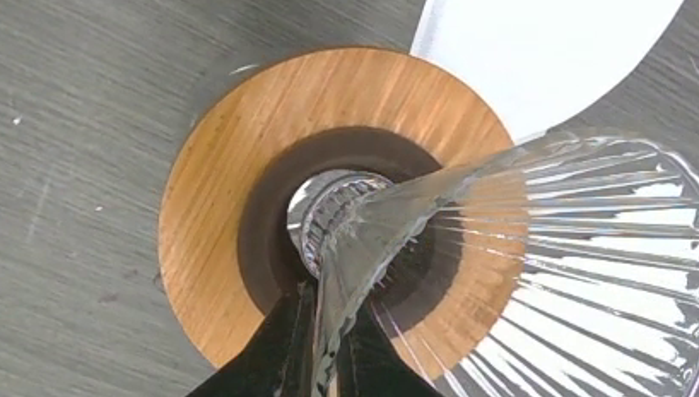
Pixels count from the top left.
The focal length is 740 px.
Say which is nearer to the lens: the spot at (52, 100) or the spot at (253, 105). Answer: the spot at (253, 105)
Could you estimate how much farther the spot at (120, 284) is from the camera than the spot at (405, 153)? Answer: roughly 5.6 inches
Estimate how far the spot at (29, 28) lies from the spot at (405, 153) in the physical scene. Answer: roughly 7.4 inches
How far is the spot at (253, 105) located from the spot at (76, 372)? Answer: roughly 8.7 inches
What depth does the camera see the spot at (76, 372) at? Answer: roughly 13.5 inches
